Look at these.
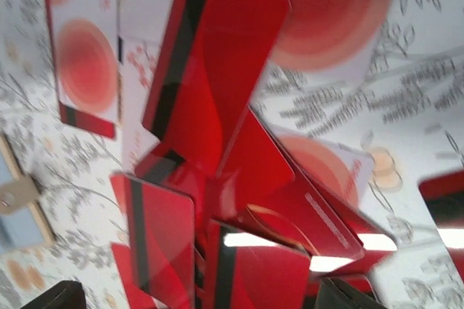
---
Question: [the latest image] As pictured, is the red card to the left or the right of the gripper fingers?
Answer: left

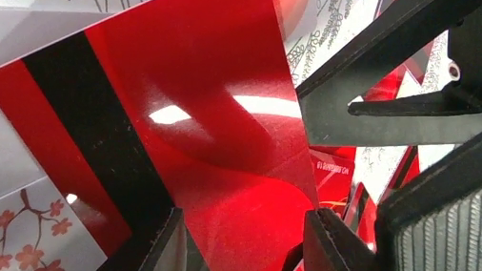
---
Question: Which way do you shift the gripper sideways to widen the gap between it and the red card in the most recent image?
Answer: right

